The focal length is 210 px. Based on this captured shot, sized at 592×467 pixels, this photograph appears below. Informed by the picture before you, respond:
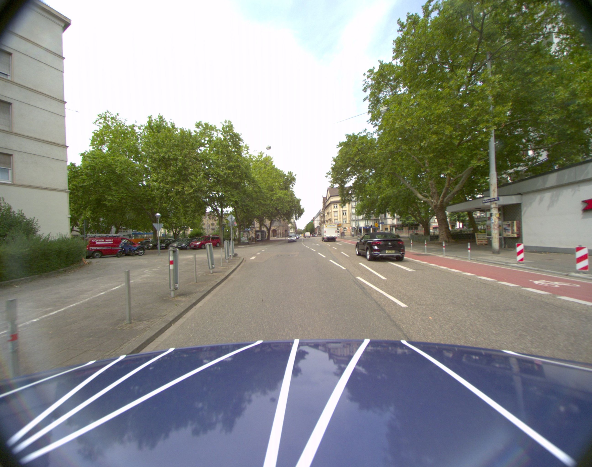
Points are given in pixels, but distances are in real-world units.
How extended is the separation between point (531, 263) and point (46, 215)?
26106 mm

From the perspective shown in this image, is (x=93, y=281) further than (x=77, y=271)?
No

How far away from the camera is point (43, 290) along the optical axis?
21.1ft

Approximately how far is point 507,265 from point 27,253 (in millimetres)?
18305

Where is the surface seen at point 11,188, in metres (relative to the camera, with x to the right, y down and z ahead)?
(-16.43, -2.73, 11.93)

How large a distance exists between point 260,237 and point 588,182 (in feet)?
146

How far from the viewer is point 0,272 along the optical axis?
20.7 ft

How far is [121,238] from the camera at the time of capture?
19.6m

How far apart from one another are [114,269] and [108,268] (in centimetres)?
77

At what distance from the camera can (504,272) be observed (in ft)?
24.5

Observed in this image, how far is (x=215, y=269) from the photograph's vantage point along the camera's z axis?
9668 mm

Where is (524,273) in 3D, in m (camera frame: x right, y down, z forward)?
(8.00, 1.31, 7.31)

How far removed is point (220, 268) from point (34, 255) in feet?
20.4

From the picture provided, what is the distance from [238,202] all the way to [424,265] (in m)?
25.7

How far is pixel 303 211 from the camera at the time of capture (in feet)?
208

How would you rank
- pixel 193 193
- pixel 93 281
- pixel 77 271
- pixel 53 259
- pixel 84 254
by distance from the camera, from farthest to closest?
pixel 193 193, pixel 84 254, pixel 77 271, pixel 53 259, pixel 93 281

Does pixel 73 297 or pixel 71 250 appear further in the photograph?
pixel 71 250

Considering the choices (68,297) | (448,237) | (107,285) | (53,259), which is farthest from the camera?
(448,237)

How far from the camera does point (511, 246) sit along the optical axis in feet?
45.4

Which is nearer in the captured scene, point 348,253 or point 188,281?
point 188,281

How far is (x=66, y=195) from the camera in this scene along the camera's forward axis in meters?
14.0

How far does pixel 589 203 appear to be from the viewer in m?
9.41

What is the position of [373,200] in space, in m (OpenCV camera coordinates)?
(16.96, -7.83, 46.04)
